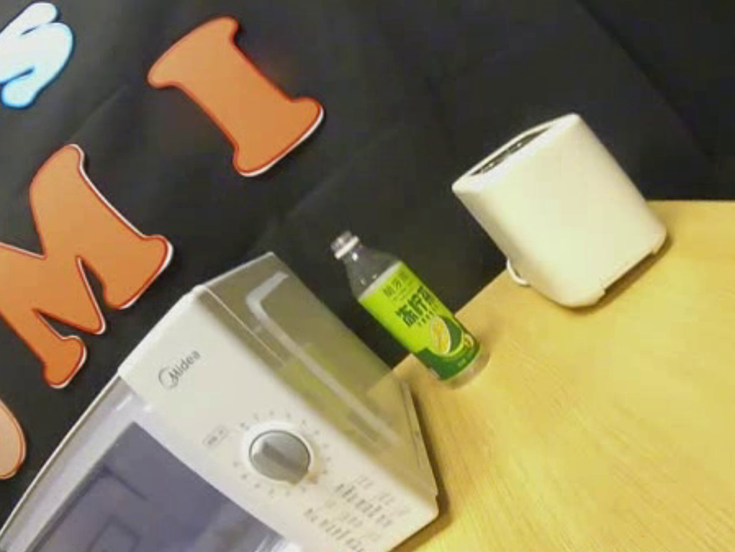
- Depth to the spot at pixel (670, 397), please. Answer in a sentence.
- The depth is 26.8 cm.
- How far from the camera would you say the spot at pixel (416, 457) is? Answer in a sentence.
- The depth is 37.4 cm.
- What's the camera's distance to the spot at pixel (583, 15)? Tell me briefly.
- Depth: 72.3 cm.
- So how far away from us is the spot at pixel (657, 20) in this picture? Tell me briefly.
- Estimated at 62.9 cm.
- In this image, is the spot at pixel (377, 505) over 20 cm away from the camera? Reply YES or NO.
- YES
